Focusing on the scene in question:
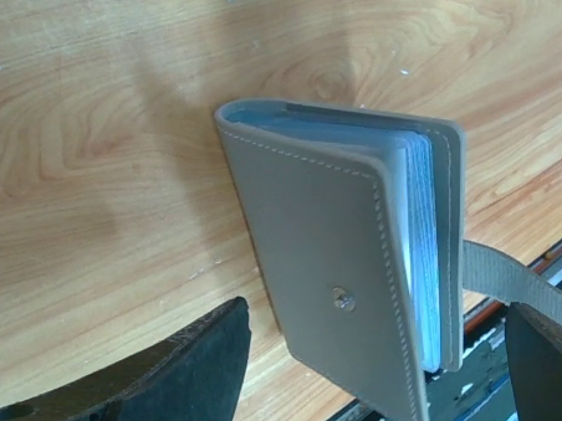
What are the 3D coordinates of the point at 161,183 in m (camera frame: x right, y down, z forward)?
(-0.036, -0.008, 0.178)

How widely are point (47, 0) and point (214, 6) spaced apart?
0.145ft

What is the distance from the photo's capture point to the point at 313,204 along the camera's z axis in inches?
6.20

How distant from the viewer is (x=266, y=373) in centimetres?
23.3

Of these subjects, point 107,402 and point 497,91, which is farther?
point 497,91

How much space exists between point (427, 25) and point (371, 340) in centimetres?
13.1

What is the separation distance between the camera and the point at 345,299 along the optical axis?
170 mm

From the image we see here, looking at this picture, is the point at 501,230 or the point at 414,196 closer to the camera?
the point at 414,196

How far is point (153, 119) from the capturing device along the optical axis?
17.0 centimetres

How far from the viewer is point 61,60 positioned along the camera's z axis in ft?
0.50

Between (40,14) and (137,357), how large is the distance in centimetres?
9.1

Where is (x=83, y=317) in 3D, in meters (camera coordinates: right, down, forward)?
(-0.060, 0.034, 0.179)

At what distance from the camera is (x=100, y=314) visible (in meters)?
0.18

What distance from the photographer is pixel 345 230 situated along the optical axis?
0.494ft

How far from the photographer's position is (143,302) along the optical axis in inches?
7.43

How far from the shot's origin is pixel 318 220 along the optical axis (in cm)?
16.0

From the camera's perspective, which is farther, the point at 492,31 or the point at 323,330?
the point at 492,31

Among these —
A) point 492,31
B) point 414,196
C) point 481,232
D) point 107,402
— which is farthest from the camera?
point 481,232

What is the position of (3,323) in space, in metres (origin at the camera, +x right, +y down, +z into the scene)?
(-0.077, 0.033, 0.166)

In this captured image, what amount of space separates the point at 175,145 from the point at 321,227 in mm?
53

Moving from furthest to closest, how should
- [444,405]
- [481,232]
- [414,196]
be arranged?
[444,405]
[481,232]
[414,196]

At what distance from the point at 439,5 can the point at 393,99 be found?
0.04m

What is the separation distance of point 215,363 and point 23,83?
8.6 cm
